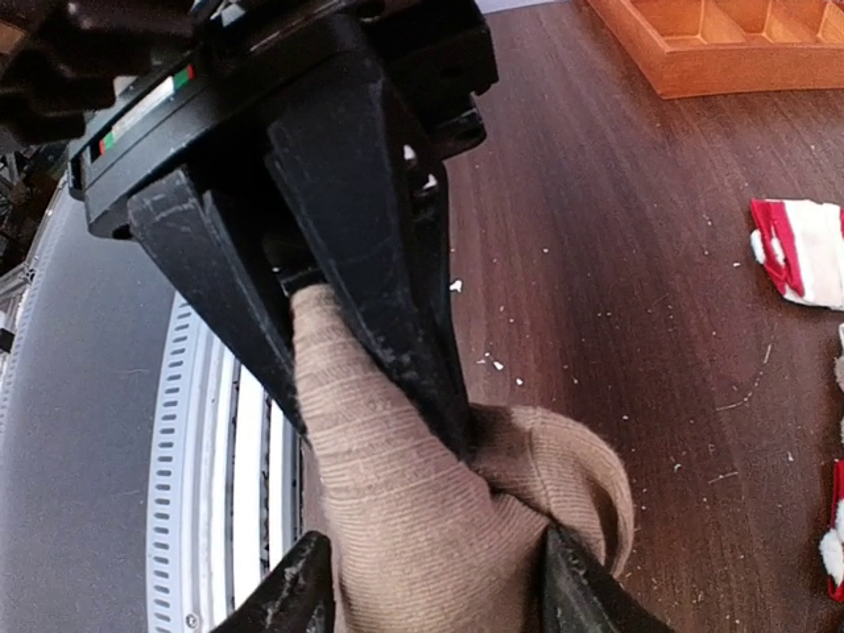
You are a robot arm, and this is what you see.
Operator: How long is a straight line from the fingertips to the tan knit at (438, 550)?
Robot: ~1.1 inches
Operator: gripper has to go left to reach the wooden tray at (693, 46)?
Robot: no
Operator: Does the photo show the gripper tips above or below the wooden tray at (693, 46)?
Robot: below
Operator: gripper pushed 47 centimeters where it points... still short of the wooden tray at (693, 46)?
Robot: no
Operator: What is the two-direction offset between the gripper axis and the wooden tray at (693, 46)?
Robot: right 7.9 inches, up 6.7 inches
